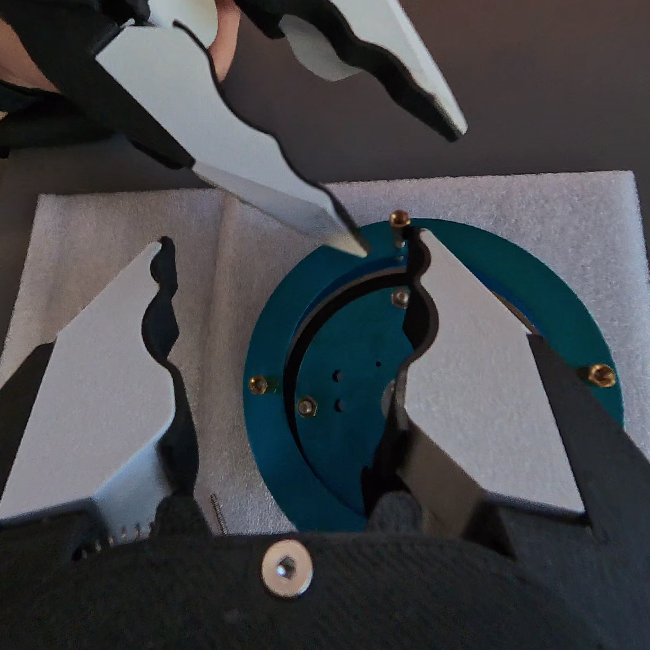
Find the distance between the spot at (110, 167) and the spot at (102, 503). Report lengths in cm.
20.6 cm
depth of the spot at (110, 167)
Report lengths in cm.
21.4 cm
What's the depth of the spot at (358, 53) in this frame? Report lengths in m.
0.130 m
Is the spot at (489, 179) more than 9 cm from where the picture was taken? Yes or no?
Yes
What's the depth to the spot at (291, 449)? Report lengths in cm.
15.2 cm
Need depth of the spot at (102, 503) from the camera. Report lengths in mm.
63 mm
